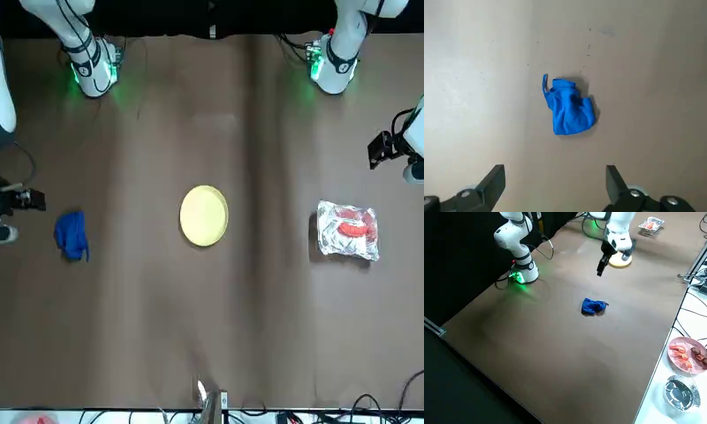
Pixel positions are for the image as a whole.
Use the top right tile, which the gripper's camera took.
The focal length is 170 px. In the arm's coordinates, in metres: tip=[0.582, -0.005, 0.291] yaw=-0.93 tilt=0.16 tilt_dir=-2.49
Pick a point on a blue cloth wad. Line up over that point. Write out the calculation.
Blue cloth wad: at (569, 112)
Spot straight below the gripper: (562, 100)
Gap right in the picture ~ 0.017 m
Gap up in the picture ~ -0.028 m
Picture right, in the arm's axes = (cos(yaw), sin(yaw)) = (cos(-0.93), sin(-0.93)) = (0.598, -0.802)
Picture up, in the arm's axes = (-sin(yaw), cos(yaw)) = (0.802, 0.598)
Move = gap right * picture right + gap up * picture up = 0.017 * (0.598, -0.802) + (-0.028) * (0.802, 0.598) = (-0.012, -0.030) m
Goal = tip + move = (0.582, -0.005) + (-0.012, -0.030) = (0.570, -0.035) m
Distance to move = sqrt((-0.012)**2 + (-0.030)**2) = 0.032 m
Already lined up (within 0.02 m)? 0.032 >= 0.02, so no
